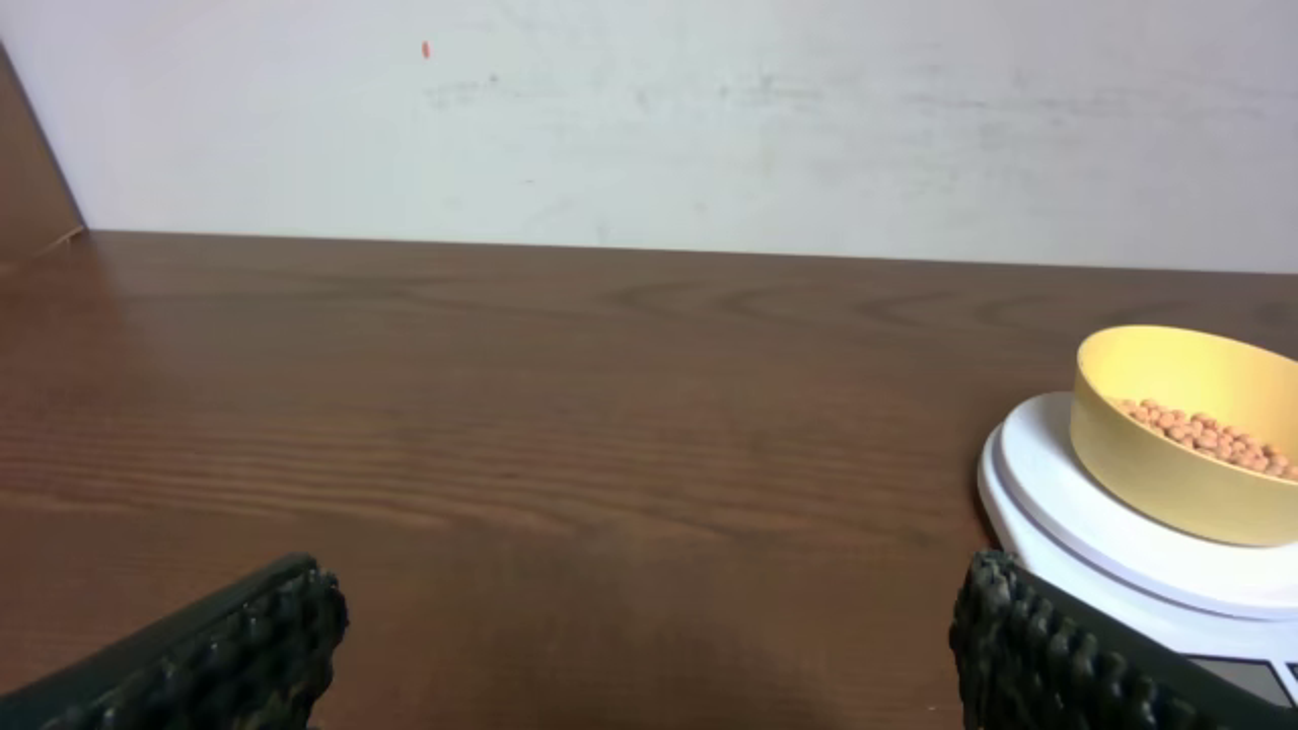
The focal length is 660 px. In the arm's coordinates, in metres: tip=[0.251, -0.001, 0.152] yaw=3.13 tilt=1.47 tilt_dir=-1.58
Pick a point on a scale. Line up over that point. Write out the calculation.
Scale: at (1201, 591)
Spot straight below the gripper: below the picture
Offset right in the picture ≈ 0.220 m
Offset up in the picture ≈ 0.111 m
Picture right, in the arm's axes = (cos(yaw), sin(yaw)) = (cos(3.13), sin(3.13)) = (-1.000, 0.012)
Picture up, in the arm's axes = (-sin(yaw), cos(yaw)) = (-0.012, -1.000)
Move = offset right × picture right + offset up × picture up = 0.220 × (-1.000, 0.012) + 0.111 × (-0.012, -1.000) = (-0.221, -0.108) m
New position = tip + move = (0.251, -0.001) + (-0.221, -0.108) = (0.030, -0.109) m
Length of the move = √((-0.221)² + (-0.108)²) = 0.246 m
Lined up already (within 0.02 m)? 0.246 ≥ 0.02, so no
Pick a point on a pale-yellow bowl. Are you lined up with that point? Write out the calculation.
Pale-yellow bowl: at (1187, 368)
Spot straight below the gripper: below the picture
Offset right in the picture ≈ 0.270 m
Offset up in the picture ≈ 0.216 m
Picture right, in the arm's axes = (cos(yaw), sin(yaw)) = (cos(3.13), sin(3.13)) = (-1.000, 0.012)
Picture up, in the arm's axes = (-sin(yaw), cos(yaw)) = (-0.012, -1.000)
Move = offset right × picture right + offset up × picture up = 0.270 × (-1.000, 0.012) + 0.216 × (-0.012, -1.000) = (-0.273, -0.213) m
New position = tip + move = (0.251, -0.001) + (-0.273, -0.213) = (-0.022, -0.214) m
Length of the move = √((-0.273)² + (-0.213)²) = 0.346 m
Lined up (within 0.02 m)? 0.346 ≥ 0.02, so no
